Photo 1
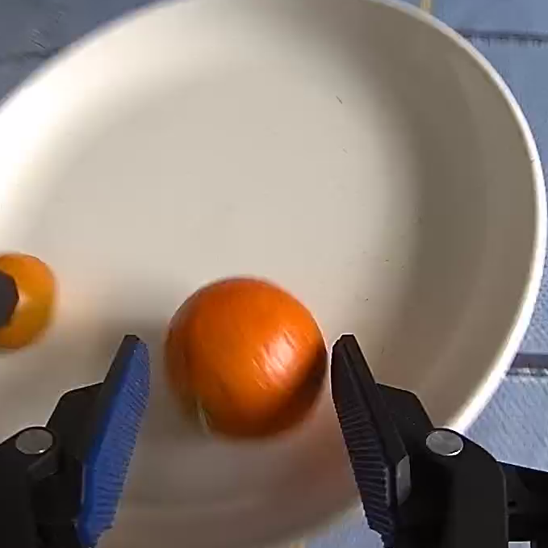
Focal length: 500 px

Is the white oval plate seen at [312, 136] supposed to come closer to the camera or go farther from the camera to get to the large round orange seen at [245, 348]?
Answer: closer
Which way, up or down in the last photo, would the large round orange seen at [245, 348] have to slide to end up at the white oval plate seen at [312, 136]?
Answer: up
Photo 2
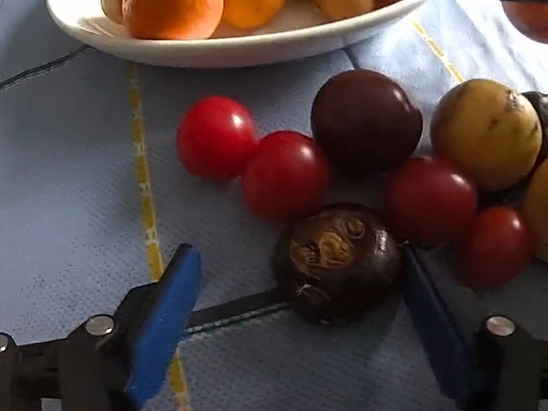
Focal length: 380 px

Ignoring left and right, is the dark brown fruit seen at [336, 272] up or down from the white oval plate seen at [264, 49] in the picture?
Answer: down
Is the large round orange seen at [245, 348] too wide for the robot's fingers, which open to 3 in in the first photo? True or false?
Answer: false
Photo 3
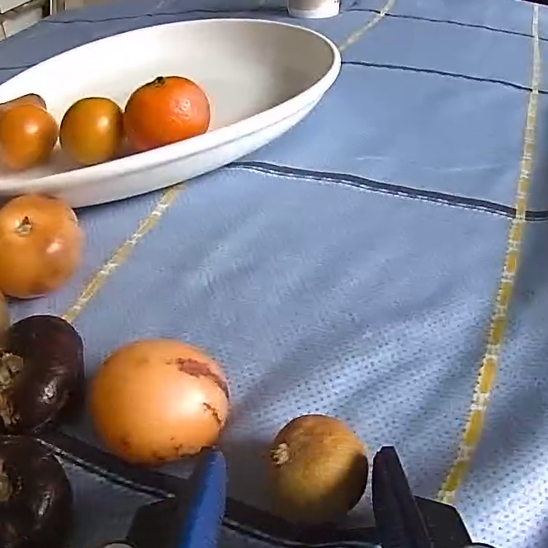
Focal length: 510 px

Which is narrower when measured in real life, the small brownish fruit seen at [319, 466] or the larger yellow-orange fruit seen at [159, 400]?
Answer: small brownish fruit
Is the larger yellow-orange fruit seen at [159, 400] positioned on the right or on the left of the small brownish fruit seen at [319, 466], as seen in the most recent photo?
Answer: left
